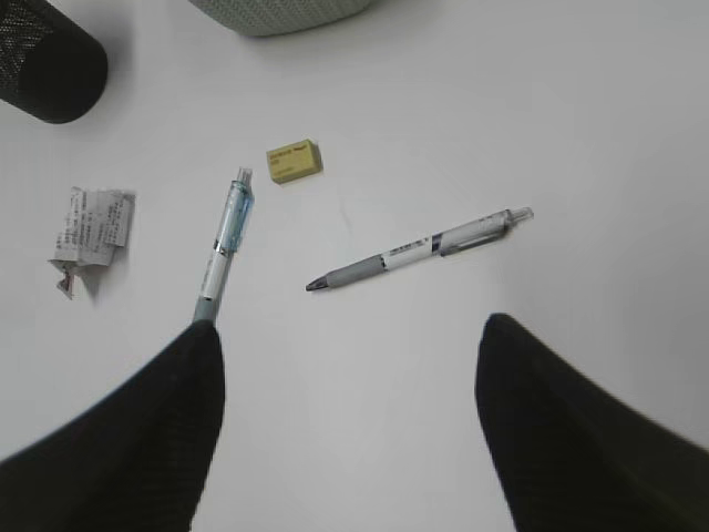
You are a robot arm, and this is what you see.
I'm curious how wide the eraser is. Answer in meters. Round it.
0.02 m
